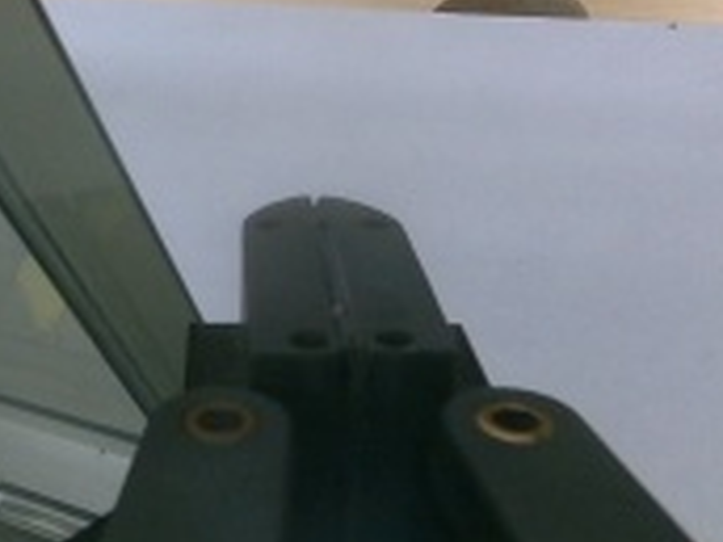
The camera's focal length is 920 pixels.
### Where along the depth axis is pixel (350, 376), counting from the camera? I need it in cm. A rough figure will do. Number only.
8

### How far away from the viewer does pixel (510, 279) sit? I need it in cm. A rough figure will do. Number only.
21

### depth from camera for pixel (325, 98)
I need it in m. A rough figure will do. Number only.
0.25

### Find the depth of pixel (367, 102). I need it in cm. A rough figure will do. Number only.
24

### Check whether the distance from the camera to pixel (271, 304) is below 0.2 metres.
yep

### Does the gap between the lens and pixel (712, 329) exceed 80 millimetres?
yep

